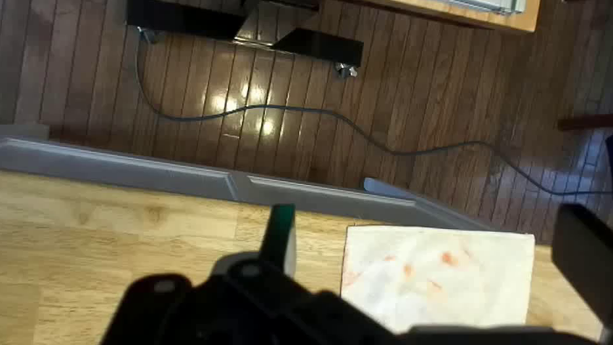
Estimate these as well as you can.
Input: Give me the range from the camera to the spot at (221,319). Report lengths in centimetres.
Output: 11.4
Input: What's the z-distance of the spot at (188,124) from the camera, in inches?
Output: 54.6
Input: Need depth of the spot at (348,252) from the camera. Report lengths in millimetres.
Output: 569
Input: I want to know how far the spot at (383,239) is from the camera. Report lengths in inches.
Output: 22.7
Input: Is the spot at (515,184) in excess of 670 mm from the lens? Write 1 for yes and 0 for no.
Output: 1
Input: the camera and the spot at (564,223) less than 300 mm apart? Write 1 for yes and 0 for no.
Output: 1
